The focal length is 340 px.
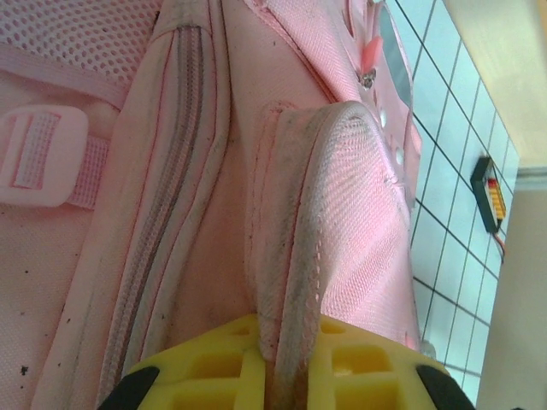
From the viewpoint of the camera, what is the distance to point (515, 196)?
82.5cm

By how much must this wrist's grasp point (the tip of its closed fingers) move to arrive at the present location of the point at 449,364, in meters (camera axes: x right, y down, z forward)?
(0.297, 0.231, 0.470)

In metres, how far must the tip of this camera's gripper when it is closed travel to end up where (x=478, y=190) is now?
0.63

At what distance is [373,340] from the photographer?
0.07m

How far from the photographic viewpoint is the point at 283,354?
6.5cm

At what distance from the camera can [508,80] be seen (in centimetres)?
59.9

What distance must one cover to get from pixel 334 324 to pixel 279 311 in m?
0.02

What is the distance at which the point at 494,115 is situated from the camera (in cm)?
66.5

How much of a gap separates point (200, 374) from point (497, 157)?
794mm

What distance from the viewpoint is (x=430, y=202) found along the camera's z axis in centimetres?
49.8

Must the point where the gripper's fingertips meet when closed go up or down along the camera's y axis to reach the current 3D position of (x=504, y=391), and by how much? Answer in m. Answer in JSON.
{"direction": "down", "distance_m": 0.336}

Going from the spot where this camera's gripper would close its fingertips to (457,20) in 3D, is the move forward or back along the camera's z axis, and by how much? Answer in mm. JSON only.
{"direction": "forward", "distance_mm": 432}

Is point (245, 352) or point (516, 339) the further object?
point (516, 339)

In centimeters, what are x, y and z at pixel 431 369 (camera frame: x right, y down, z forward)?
(2.9, 3.0, 6.2)

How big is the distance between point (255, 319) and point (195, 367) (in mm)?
20

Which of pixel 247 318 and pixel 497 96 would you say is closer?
pixel 247 318

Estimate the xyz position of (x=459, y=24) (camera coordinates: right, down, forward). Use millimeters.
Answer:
(297, -290, 531)

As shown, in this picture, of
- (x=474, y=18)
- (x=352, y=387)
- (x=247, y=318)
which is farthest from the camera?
(x=474, y=18)

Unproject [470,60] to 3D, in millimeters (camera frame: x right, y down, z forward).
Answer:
(343, -254, 578)

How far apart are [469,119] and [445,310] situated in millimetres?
330

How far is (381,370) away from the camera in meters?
0.06

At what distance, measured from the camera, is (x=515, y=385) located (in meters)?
0.67

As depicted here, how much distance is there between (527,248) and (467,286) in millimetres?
281

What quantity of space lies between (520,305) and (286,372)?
0.86 meters

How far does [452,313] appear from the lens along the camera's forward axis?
565mm

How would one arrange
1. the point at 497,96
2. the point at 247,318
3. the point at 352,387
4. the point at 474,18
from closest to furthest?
the point at 352,387 < the point at 247,318 < the point at 474,18 < the point at 497,96

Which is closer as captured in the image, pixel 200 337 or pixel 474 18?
pixel 200 337
